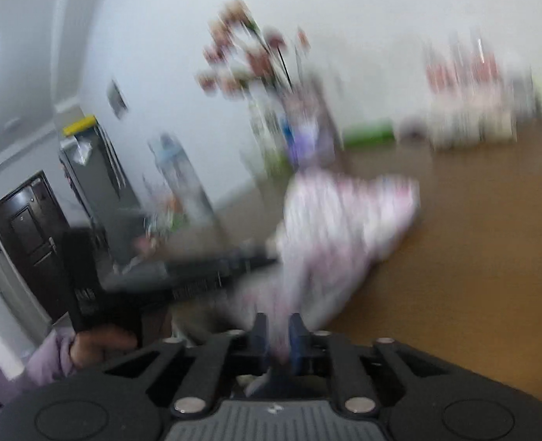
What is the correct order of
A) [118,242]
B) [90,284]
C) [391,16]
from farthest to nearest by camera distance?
[118,242] > [391,16] > [90,284]

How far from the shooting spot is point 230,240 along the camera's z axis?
494mm

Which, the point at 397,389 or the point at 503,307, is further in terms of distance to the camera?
the point at 503,307

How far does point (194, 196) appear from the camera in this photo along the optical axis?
66.9 centimetres

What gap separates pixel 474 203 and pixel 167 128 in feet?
6.136

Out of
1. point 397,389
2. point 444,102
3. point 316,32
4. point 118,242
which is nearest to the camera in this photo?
point 397,389

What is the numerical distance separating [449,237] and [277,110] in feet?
2.714

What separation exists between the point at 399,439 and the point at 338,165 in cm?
64.2

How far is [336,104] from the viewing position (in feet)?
3.045

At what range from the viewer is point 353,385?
0.190 feet

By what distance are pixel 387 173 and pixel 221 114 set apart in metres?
1.099

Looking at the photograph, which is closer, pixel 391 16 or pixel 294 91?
pixel 391 16

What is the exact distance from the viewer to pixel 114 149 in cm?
272.6

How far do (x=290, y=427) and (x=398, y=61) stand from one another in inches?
35.56

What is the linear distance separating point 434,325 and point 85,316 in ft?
0.866

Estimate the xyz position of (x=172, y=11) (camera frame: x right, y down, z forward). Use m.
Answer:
(-0.520, -1.121, 1.169)

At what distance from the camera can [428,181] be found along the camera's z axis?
351 millimetres

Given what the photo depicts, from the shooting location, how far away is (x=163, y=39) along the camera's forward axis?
132.4 cm

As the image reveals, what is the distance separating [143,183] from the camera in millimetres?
2592

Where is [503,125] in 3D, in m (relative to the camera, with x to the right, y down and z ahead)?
(0.408, -0.182, 0.371)

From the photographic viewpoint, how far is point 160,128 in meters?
1.836

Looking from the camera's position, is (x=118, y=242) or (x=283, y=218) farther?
(x=118, y=242)

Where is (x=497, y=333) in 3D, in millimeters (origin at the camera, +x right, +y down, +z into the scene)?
(132, 62, 120)
